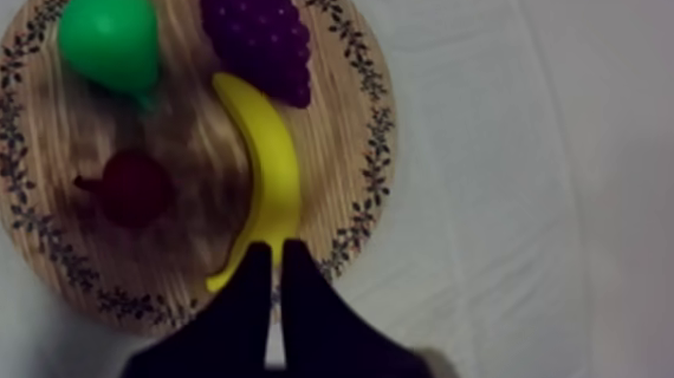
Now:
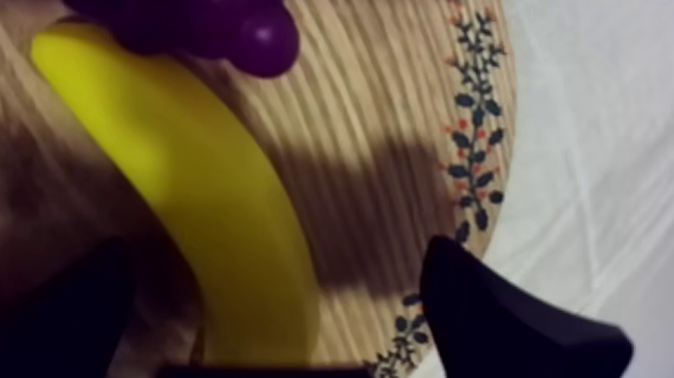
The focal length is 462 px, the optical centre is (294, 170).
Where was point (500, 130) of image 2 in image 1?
[388, 158]
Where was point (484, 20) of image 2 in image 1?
[384, 110]
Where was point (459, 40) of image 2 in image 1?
[372, 116]
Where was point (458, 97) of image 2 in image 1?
[369, 139]
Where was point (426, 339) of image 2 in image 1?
[347, 257]
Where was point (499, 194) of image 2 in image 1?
[387, 189]
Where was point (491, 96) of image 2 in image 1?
[385, 142]
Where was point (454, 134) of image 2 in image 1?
[366, 155]
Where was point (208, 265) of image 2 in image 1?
[267, 163]
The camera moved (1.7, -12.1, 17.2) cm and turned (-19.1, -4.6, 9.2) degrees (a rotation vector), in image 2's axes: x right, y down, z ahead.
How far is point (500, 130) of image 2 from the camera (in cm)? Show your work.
Match in image 1: (388, 158)
Lens distortion: too large to triangulate
Depth by eye: about 14.6 cm
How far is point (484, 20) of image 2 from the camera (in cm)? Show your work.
Match in image 1: (384, 110)
Lens distortion: too large to triangulate
Depth by eye: about 13.5 cm
